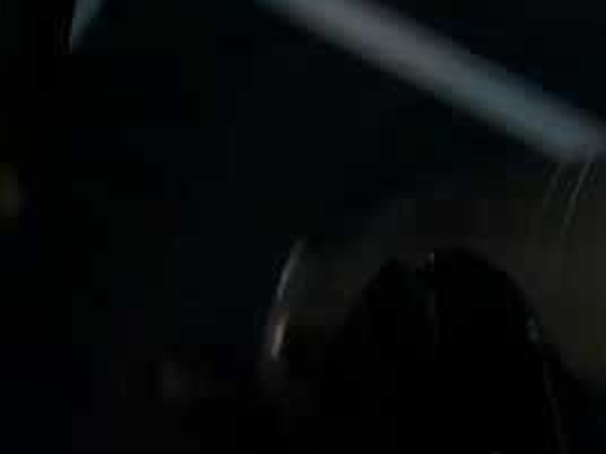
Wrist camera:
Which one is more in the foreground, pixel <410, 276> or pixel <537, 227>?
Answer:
pixel <410, 276>
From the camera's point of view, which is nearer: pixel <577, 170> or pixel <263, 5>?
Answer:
pixel <577, 170>
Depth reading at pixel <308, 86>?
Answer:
1007 millimetres
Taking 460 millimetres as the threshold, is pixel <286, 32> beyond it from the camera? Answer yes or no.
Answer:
yes
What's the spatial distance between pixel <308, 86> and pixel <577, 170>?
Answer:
688 millimetres
